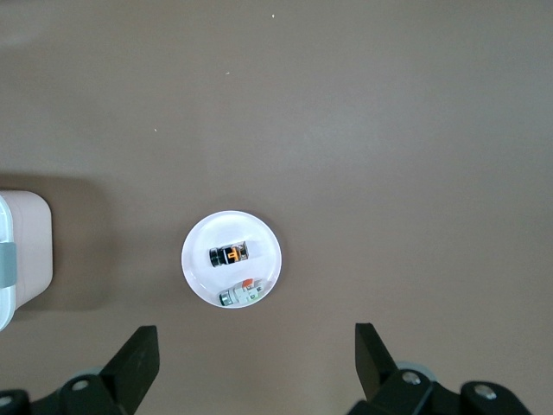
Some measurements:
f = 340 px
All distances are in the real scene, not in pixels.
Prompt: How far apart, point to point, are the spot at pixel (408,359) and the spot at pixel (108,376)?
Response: 67.2 cm

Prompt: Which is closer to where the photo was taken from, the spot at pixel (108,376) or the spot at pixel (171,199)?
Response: the spot at pixel (108,376)

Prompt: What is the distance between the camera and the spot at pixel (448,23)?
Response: 59.6 cm

